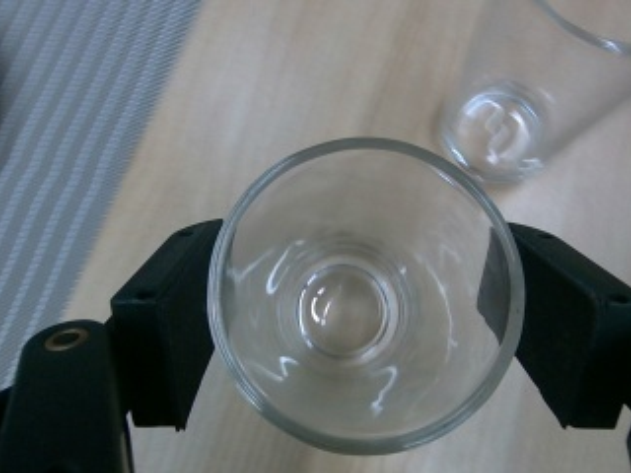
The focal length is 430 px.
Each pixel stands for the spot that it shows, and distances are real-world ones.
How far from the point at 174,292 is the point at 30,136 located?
0.222m

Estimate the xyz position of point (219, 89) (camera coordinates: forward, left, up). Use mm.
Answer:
(237, 53, 81)

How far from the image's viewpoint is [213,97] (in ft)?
0.775

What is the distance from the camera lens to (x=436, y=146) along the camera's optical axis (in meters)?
0.222

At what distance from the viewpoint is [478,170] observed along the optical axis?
0.213 metres

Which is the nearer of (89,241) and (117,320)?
(117,320)

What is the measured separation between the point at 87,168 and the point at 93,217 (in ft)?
0.093

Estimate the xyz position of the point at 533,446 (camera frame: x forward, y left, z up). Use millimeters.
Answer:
(189, -97, -94)

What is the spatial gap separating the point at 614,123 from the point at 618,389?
0.645ft

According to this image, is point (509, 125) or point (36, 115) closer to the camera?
point (509, 125)

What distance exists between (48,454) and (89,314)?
18.7 centimetres

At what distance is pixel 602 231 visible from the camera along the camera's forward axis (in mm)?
207

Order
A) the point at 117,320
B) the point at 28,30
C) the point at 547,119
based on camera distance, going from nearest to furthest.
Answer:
1. the point at 117,320
2. the point at 547,119
3. the point at 28,30

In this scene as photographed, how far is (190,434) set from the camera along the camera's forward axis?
0.200 metres

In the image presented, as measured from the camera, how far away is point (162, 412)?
7.6 centimetres

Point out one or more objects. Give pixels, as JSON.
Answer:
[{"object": "clear drinking glass", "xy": [365, 296]}]

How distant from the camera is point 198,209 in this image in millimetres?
223

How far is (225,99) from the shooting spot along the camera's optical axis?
0.772ft
